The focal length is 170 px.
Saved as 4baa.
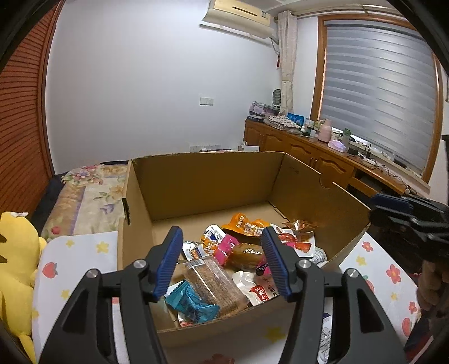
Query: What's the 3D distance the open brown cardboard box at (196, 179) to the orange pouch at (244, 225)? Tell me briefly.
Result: Approximately 4.7 inches.
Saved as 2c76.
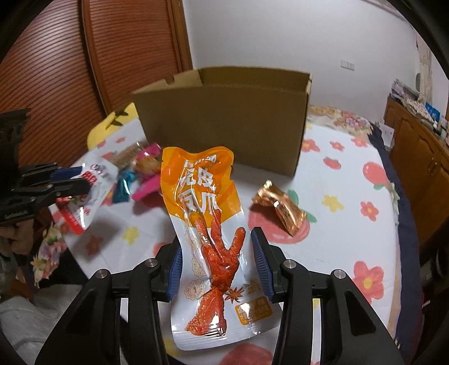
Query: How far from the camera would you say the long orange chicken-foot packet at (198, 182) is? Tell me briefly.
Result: Estimated at 5.0 inches.
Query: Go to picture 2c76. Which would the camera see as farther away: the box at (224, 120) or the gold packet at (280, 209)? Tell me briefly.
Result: I'd go with the box.
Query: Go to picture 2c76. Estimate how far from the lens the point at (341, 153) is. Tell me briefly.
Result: Somewhere near 10.5 inches.
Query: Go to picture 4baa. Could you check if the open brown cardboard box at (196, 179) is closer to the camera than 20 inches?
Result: Yes
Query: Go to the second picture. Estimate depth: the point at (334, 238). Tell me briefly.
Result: Roughly 6.2 inches from the viewpoint.
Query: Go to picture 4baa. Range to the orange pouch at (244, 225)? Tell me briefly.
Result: It's roughly 11.9 inches from the lens.
